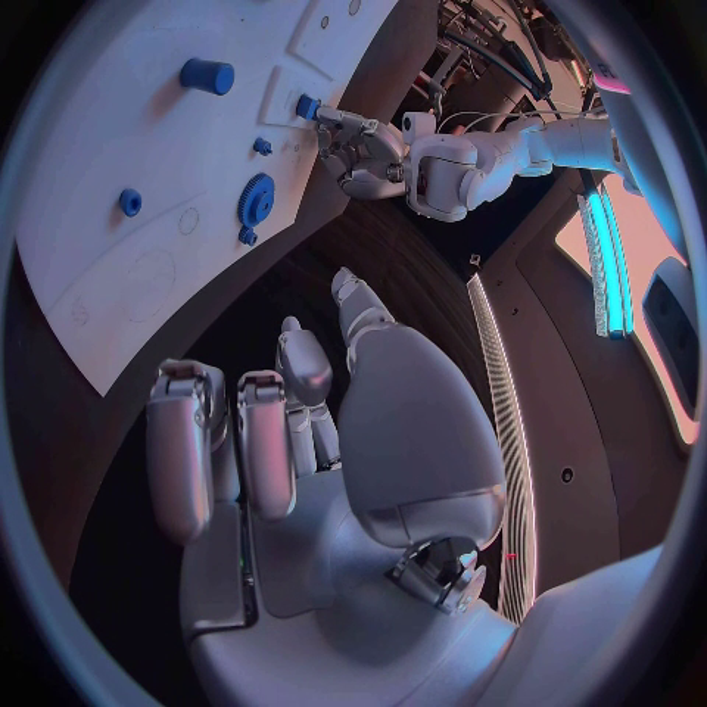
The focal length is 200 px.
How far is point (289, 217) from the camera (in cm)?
33.9
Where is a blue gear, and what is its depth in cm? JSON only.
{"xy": [257, 202], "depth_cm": 19.7}
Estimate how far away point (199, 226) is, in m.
0.151
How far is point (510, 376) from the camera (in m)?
1.352
